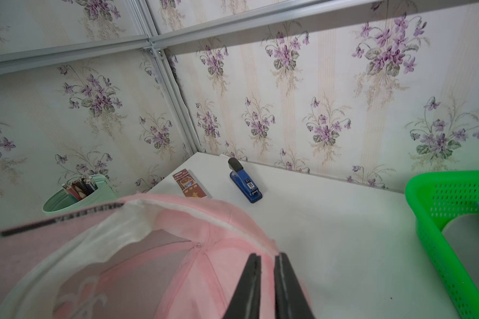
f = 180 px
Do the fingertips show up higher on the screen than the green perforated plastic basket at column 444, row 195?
no
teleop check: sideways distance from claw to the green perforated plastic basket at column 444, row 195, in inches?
13.0 in to the right
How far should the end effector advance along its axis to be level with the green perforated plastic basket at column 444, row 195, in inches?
8.5 in
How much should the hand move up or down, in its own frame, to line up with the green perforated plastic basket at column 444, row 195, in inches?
4.9 in down
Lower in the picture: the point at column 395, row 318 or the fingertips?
the point at column 395, row 318
